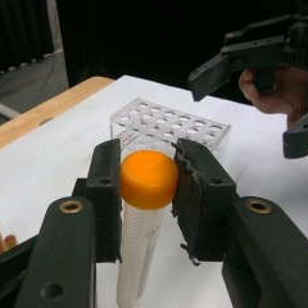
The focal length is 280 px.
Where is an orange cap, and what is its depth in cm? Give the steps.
Position in the image: (148, 177)
Edges: (149, 149), (149, 209)
Apparent span = 209 - 149 = 60 px
Actual span ≈ 2.1 cm
Depth = focal length × actual span / apparent span = 280 × 2.1 / 60 = 9.8 cm
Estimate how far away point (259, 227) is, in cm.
6.2
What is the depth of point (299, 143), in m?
0.16
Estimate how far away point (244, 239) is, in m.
0.06
